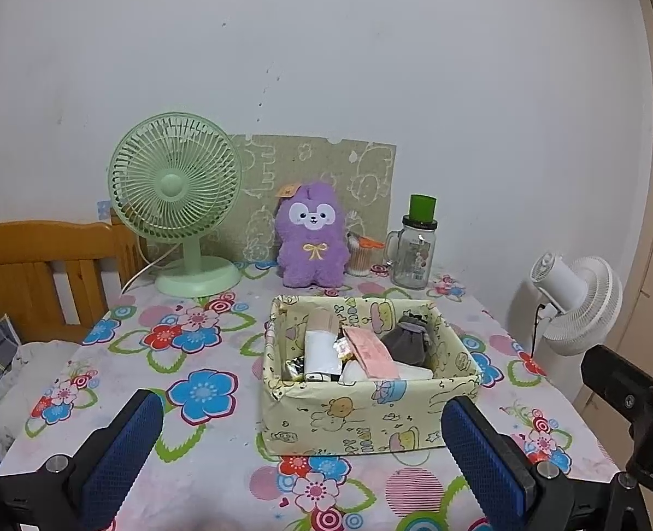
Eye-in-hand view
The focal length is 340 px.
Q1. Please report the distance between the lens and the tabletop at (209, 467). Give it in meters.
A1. 0.257

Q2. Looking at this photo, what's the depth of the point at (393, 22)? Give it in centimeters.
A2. 60.1

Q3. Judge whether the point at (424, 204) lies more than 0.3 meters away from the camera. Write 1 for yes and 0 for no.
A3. 1

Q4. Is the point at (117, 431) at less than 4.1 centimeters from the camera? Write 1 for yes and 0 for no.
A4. 0

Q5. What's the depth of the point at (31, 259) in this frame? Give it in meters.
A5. 0.619

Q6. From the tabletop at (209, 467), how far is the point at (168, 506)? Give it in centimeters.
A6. 5.8

